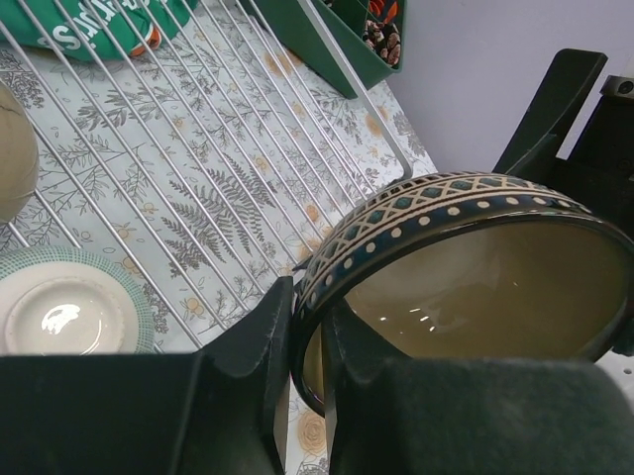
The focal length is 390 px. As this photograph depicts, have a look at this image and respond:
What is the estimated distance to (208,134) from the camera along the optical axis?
1.266 ft

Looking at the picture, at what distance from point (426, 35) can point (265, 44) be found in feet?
1.015

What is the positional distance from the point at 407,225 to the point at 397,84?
67.4cm

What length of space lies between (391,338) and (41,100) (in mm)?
318

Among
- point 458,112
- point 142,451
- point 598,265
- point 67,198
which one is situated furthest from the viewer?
point 458,112

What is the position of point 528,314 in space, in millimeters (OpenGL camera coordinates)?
(89, -30, -156)

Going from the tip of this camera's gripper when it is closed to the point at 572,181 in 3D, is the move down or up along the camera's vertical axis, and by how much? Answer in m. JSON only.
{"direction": "up", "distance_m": 0.049}

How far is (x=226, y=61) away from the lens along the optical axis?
1.453ft

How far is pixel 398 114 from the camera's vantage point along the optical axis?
0.667 m

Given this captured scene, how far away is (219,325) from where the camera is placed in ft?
1.085

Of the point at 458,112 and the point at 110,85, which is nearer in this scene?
the point at 110,85

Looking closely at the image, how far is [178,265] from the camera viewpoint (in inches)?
12.59

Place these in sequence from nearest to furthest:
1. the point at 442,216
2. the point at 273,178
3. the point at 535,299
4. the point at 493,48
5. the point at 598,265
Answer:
the point at 442,216 → the point at 598,265 → the point at 535,299 → the point at 273,178 → the point at 493,48

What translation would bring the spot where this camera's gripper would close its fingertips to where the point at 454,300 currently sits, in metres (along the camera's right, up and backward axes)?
(0.064, -0.007, -0.017)

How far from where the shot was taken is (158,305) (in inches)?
12.07

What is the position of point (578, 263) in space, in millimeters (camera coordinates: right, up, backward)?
(95, -8, -135)

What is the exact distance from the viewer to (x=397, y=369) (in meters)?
0.035

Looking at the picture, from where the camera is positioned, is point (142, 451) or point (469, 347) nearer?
point (142, 451)

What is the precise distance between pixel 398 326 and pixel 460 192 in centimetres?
7.8

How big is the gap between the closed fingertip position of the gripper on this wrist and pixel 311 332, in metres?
0.038

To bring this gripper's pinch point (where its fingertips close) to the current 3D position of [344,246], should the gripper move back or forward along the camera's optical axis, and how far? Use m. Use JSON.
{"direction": "back", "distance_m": 0.039}

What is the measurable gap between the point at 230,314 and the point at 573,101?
285 millimetres

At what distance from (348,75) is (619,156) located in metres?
0.300

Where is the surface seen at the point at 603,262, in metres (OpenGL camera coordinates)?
(0.098, -0.007, -0.127)

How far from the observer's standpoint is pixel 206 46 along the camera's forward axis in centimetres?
43.1

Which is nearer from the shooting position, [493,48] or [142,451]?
[142,451]

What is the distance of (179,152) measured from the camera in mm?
365
